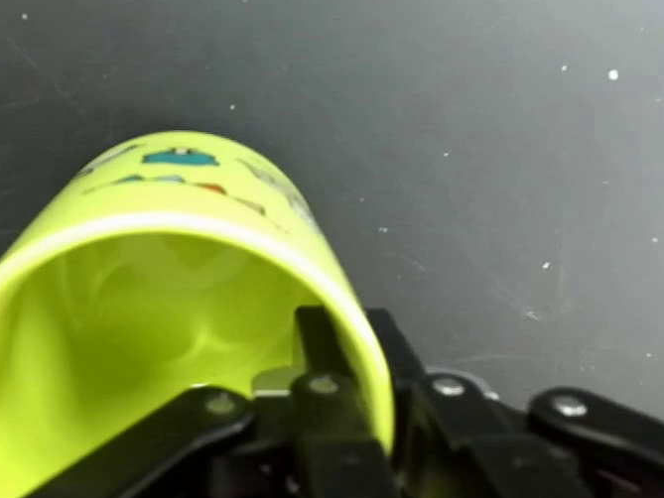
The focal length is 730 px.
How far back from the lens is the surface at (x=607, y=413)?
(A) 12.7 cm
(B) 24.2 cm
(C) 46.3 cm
A
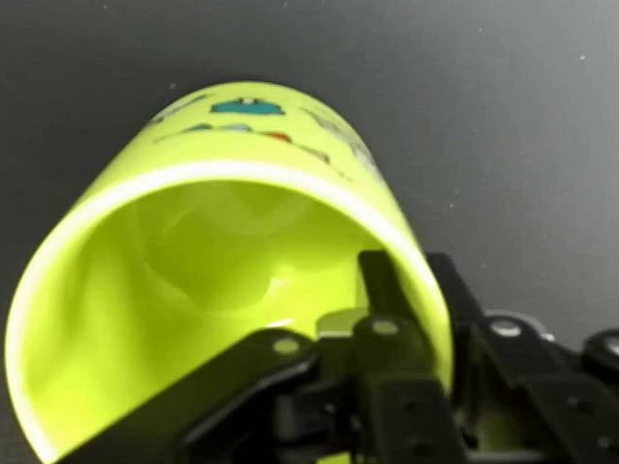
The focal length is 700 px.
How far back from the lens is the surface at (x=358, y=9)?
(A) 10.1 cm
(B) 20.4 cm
B
